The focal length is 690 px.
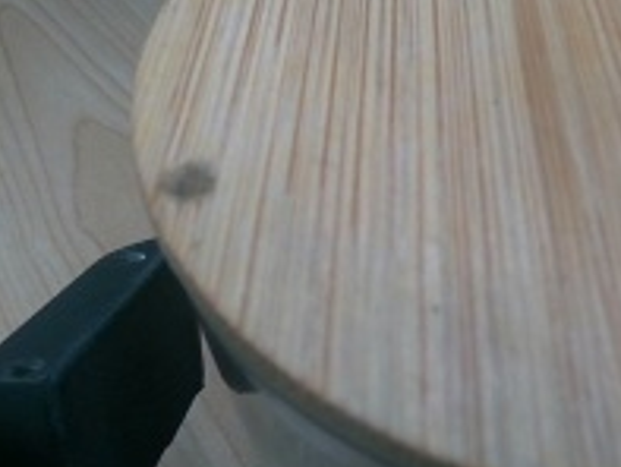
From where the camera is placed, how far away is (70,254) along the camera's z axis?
14.7 cm

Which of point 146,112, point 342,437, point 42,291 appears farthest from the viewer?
point 42,291

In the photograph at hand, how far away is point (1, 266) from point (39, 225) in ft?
0.035

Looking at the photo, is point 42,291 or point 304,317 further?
point 42,291

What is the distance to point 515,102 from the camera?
0.057 metres

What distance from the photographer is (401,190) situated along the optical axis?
52 millimetres

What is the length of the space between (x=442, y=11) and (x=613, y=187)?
26 mm

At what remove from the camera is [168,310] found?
8.4 cm

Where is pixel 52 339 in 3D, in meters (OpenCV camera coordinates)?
(-0.025, 0.010, 0.072)

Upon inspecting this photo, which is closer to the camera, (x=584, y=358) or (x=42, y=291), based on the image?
(x=584, y=358)

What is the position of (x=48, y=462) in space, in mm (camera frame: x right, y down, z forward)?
(-24, 21, 68)

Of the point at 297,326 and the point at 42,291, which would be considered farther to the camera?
the point at 42,291

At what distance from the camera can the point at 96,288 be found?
0.263ft

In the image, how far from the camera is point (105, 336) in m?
0.074

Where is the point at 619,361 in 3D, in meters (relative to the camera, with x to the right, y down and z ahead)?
(0.020, 0.008, 0.042)

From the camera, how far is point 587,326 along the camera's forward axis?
0.142ft

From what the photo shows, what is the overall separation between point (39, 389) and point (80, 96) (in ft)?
0.381

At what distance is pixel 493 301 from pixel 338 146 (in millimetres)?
18

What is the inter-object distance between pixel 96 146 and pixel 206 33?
0.326 ft

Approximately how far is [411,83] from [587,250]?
0.072 feet

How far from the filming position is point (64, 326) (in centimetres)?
7.4

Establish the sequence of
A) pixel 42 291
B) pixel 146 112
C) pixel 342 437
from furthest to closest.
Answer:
pixel 42 291
pixel 146 112
pixel 342 437

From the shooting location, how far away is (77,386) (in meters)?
0.069
